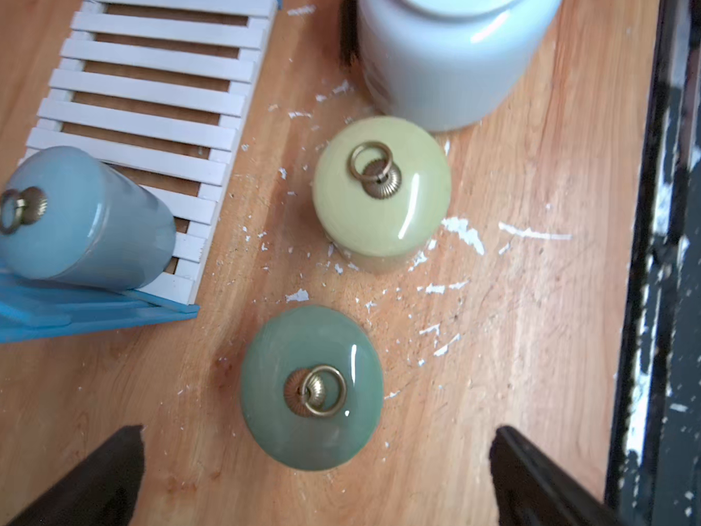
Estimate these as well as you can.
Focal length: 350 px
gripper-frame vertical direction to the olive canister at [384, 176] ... up
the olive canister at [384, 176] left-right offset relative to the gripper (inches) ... right: 1.6
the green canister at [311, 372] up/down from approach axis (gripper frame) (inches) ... down: 1.9
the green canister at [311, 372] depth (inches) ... 7.1
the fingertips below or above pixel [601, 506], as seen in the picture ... above
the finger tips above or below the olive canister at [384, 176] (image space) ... below
